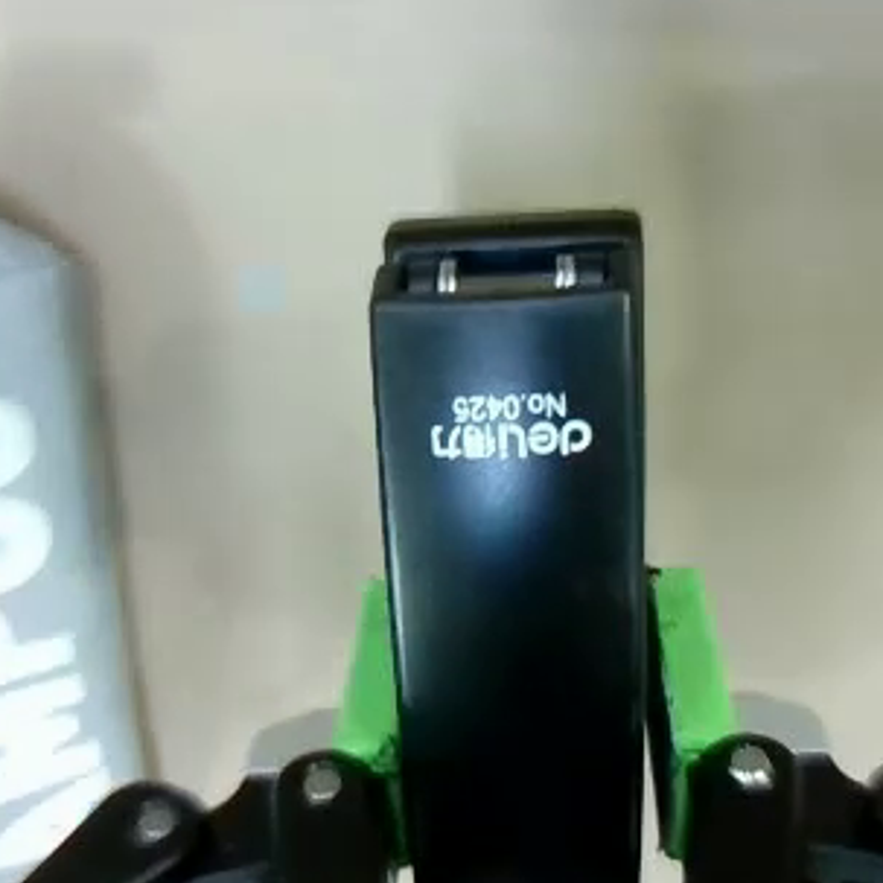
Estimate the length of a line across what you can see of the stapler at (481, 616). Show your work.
True size ≈ 2.7 cm
Endpoints: (387, 618), (647, 613)
Size in pixels = sqrt((647 - 387)^2 + (618 - 613)^2) = 260 px
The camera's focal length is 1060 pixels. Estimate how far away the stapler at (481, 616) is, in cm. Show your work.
Depth = focal length * true size / size in pixels = 1060 * 2.7 / 260 = 11.0 cm
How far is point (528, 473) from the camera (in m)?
0.107
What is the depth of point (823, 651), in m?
0.214
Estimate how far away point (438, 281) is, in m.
0.109
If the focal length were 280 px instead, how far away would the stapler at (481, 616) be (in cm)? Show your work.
Depth = focal length * true size / size in pixels = 280 * 2.7 / 260 = 2.9 cm
